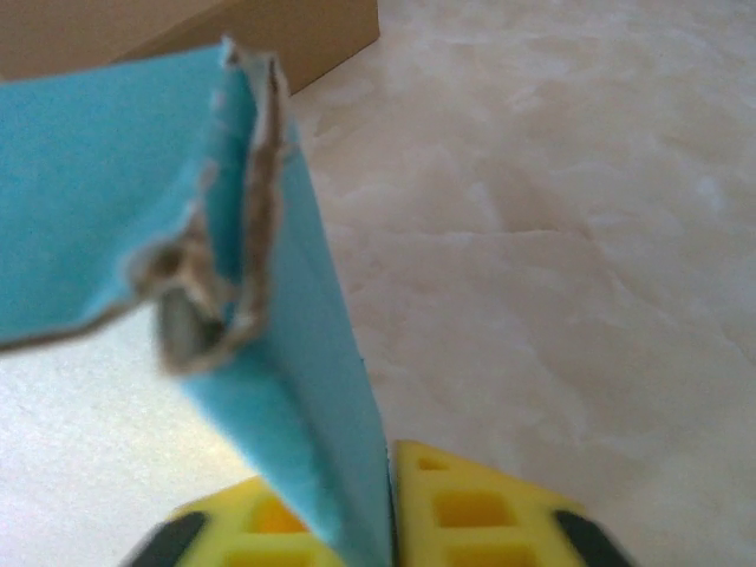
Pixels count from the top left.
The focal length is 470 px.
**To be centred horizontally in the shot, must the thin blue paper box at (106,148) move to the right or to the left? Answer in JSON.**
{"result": "right"}

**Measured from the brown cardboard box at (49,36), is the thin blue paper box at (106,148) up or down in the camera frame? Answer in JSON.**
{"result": "down"}

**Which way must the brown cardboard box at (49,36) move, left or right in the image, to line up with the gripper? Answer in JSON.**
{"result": "right"}

